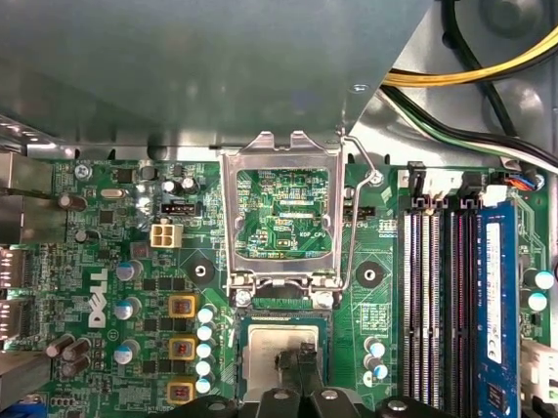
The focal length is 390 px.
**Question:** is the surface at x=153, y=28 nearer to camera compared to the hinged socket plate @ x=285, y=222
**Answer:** yes

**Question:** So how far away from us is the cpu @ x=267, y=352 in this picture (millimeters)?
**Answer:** 164mm

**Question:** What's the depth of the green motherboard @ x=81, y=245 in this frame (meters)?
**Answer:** 0.174m

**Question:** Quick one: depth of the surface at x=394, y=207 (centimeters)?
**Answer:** 17.5cm

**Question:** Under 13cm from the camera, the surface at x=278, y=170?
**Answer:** no

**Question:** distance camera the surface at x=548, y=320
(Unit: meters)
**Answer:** 0.169m

